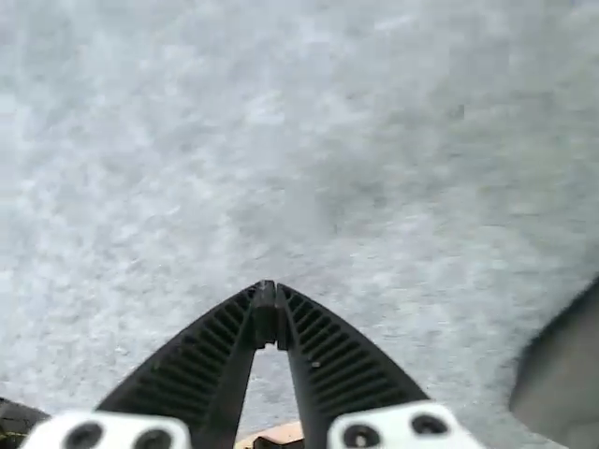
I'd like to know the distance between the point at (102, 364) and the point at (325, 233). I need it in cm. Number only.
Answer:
11.9
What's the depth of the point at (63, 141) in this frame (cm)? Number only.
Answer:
13.8
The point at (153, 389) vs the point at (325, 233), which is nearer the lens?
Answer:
point at (153, 389)
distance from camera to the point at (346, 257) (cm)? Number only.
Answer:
16.7
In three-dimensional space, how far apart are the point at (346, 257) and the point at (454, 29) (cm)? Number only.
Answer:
8.6
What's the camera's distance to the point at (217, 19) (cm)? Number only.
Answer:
12.1
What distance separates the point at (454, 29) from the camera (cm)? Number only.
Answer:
12.5
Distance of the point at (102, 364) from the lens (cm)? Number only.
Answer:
19.3
